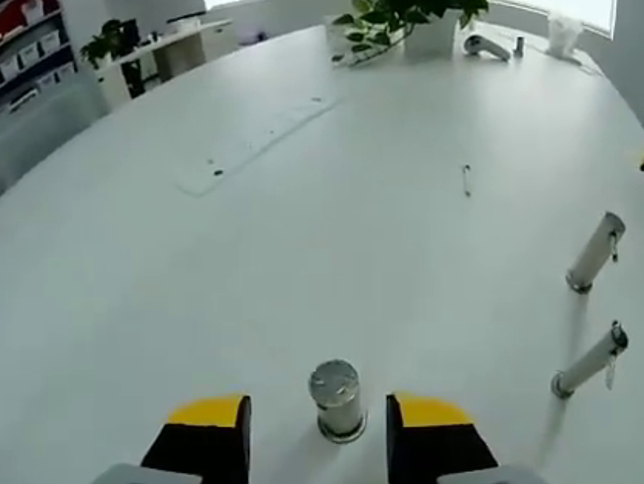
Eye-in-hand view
For this image, determine the depth of pixel (x=131, y=440). Answer in millimeters. Just the number.
=> 151
Please give distance of pixel (x=197, y=193) from the bare pin at (x=335, y=393). Answer in millimeters. Just the number.
=> 278
Find which of pixel (x=393, y=407) and pixel (x=161, y=16) lies farther from the camera.
=> pixel (x=161, y=16)
How far does the camera sit from the bare pin at (x=335, y=393)? Answer in millimeters. Just the number.
=> 111
Could you estimate how much farther pixel (x=154, y=62) is from the camera than pixel (x=197, y=193)? Answer in millimeters. Just the number.
=> 2651
